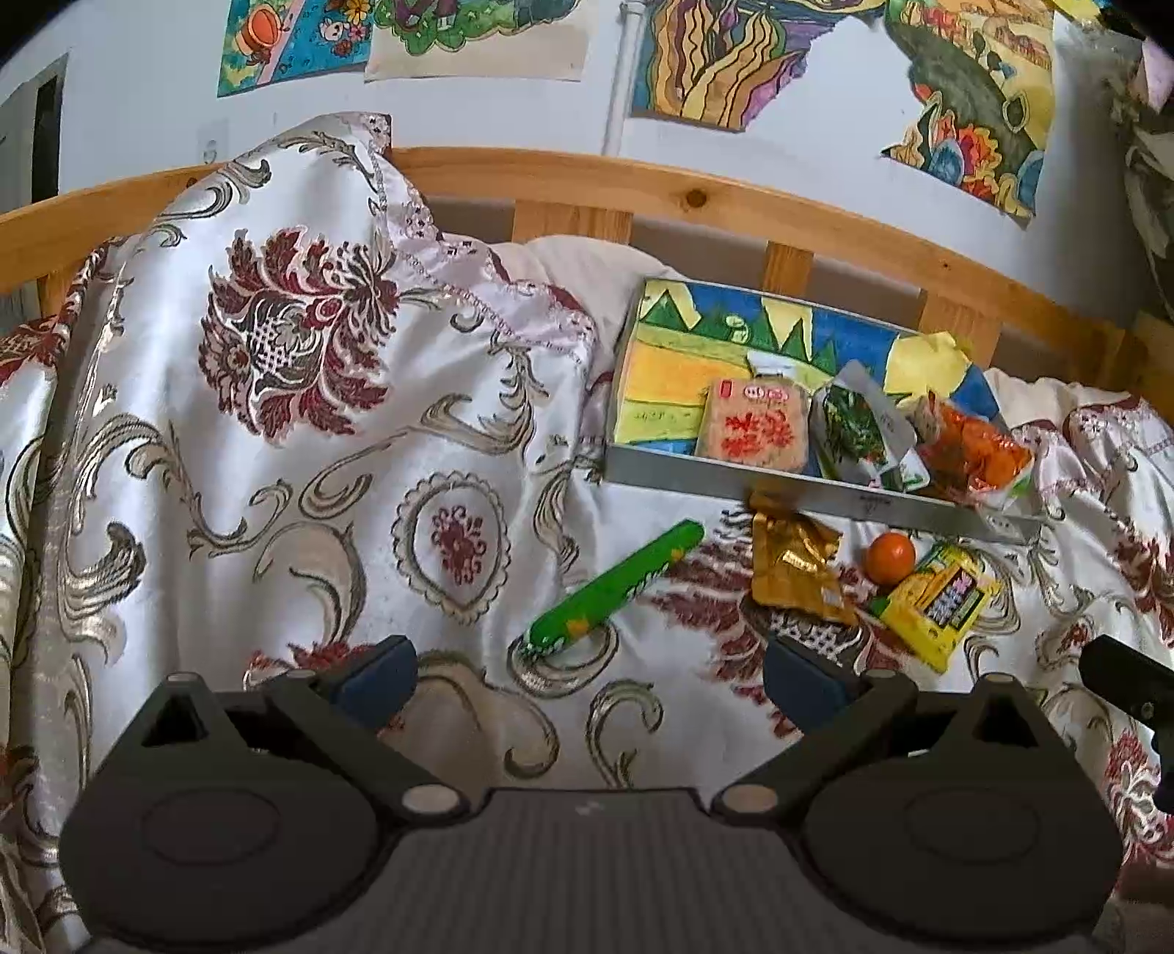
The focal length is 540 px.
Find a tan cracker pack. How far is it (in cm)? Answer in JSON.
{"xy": [753, 435], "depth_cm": 36.3}
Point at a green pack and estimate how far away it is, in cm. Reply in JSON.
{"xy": [855, 426], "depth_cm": 35.2}
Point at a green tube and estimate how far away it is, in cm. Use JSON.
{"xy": [617, 584], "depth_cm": 25.9}
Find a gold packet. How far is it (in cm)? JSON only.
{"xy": [797, 569], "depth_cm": 28.8}
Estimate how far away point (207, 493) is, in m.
0.209
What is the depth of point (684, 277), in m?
0.514
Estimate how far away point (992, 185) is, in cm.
44.4
